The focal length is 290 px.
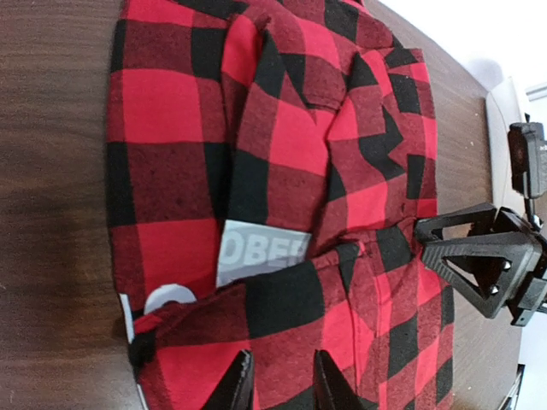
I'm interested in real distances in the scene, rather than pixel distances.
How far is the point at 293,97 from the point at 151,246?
108 mm

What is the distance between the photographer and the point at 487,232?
206 millimetres

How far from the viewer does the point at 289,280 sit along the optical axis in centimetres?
12.8

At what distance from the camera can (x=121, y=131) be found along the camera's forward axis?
113mm

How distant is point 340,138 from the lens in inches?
7.12

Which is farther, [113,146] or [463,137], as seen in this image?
[463,137]

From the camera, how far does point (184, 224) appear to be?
12.5 cm

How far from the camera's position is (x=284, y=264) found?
14.9 centimetres

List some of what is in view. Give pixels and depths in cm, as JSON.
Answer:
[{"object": "plaid shirt", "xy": [281, 145], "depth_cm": 15.0}]

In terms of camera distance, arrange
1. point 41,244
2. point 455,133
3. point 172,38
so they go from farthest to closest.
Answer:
point 455,133 → point 172,38 → point 41,244

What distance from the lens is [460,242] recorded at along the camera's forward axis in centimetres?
17.0

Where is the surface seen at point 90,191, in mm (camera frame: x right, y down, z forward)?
(-87, -10, 112)

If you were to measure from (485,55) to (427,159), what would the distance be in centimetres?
39.9

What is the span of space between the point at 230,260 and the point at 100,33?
5.67 inches

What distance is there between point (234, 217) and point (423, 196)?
0.580 feet

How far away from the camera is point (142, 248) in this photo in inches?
4.47

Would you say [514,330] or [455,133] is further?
[514,330]

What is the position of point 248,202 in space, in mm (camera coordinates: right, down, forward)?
(-15, -6, 137)
